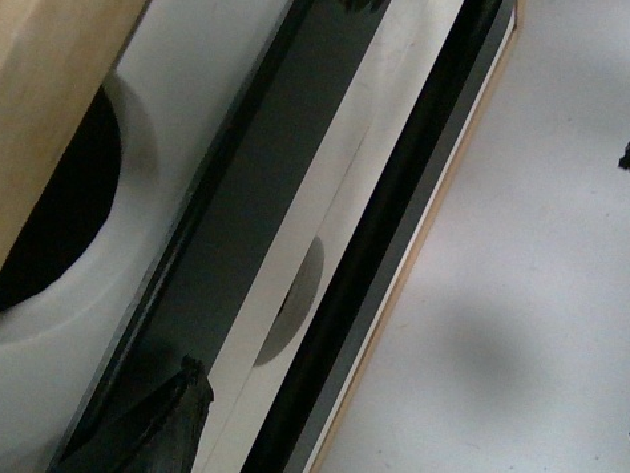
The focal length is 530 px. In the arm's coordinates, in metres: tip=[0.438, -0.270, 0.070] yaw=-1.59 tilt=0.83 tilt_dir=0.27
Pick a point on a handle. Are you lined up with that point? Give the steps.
Handle: at (390, 211)
Spot straight below the gripper: (477, 392)
Gap right in the picture ≈ -0.002 m
Gap up in the picture ≈ 0.029 m
Picture right, in the arm's axes = (cos(yaw), sin(yaw)) = (cos(-1.59), sin(-1.59)) = (-0.019, -1.000)
Picture up, in the arm's axes = (-sin(yaw), cos(yaw)) = (1.000, -0.019)
Move = gap right × picture right + gap up × picture up = -0.002 × (-0.019, -1.000) + 0.029 × (1.000, -0.019) = (0.029, 0.001) m
Goal = tip + move = (0.438, -0.270) + (0.029, 0.001) = (0.467, -0.269) m
Distance to move = √(0.029² + 0.001²) = 0.029 m
Lined up (within 0.02 m)? 0.029 ≥ 0.02, so no
